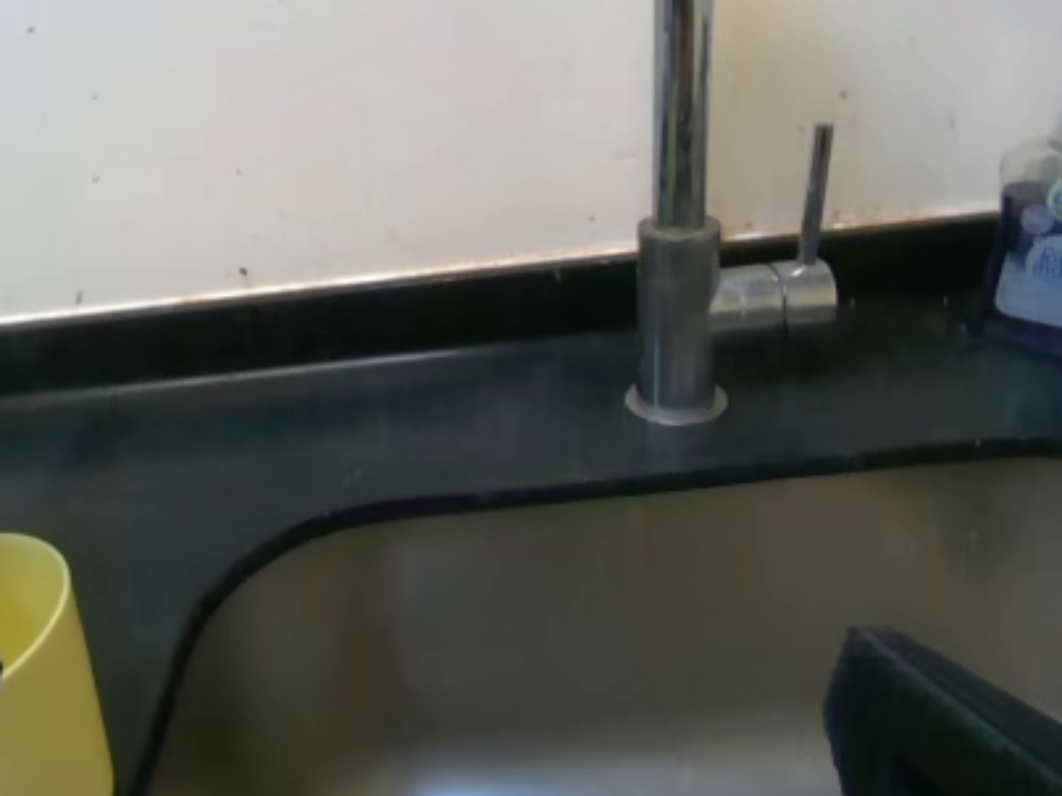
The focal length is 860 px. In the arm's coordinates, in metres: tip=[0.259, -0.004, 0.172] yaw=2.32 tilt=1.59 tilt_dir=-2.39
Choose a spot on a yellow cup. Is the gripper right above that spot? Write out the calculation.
Yellow cup: at (43, 757)
Going straight down, the gripper lands: below the picture
Gap right in the picture: about -0.115 m
Gap up in the picture: about 0.076 m
Picture right, in the arm's axes = (cos(yaw), sin(yaw)) = (cos(2.32), sin(2.32)) = (-0.681, 0.732)
Picture up, in the arm's axes = (-sin(yaw), cos(yaw)) = (-0.732, -0.681)
Move = gap right * picture right + gap up * picture up = -0.115 * (-0.681, 0.732) + 0.076 * (-0.732, -0.681) = (0.023, -0.136) m
New position = tip + move = (0.259, -0.004) + (0.023, -0.136) = (0.282, -0.140) m
Length of the move = sqrt(0.023^2 + (-0.136)^2) = 0.138 m
Lined up (within 0.02 m)? 0.138 >= 0.02, so no
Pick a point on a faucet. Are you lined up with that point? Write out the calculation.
Faucet: at (705, 300)
Going straight down, the gripper lands: below the picture
Gap right in the picture: about 0.108 m
Gap up in the picture: about 0.274 m
Picture right, in the arm's axes = (cos(yaw), sin(yaw)) = (cos(2.32), sin(2.32)) = (-0.681, 0.732)
Picture up, in the arm's axes = (-sin(yaw), cos(yaw)) = (-0.732, -0.681)
Move = gap right * picture right + gap up * picture up = 0.108 * (-0.681, 0.732) + 0.274 * (-0.732, -0.681) = (-0.274, -0.108) m
New position = tip + move = (0.259, -0.004) + (-0.274, -0.108) = (-0.015, -0.112) m
Length of the move = sqrt((-0.274)^2 + (-0.108)^2) = 0.295 m
Lined up (within 0.02 m)? 0.295 >= 0.02, so no
